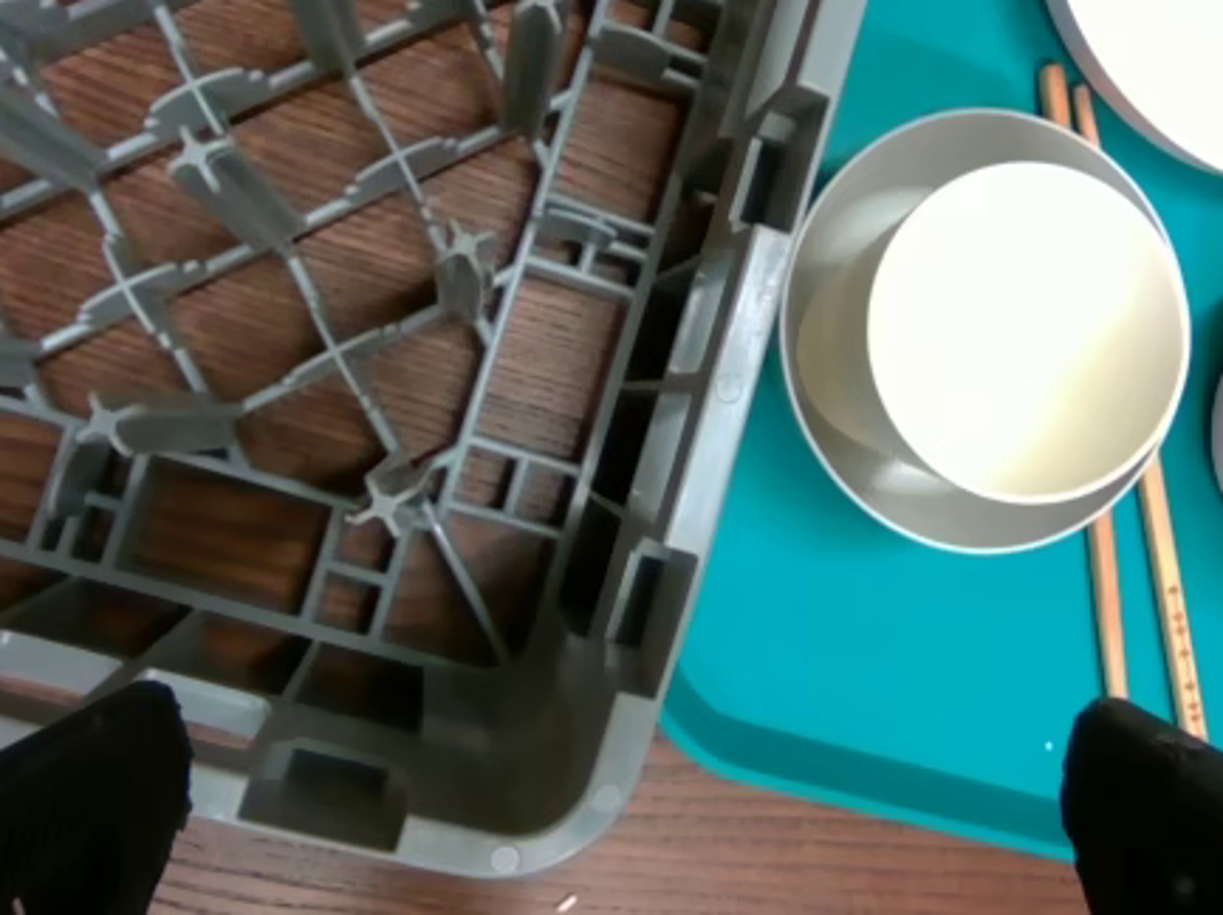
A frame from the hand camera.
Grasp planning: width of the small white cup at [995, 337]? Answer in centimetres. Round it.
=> 8 centimetres
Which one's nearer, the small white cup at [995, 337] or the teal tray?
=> the small white cup
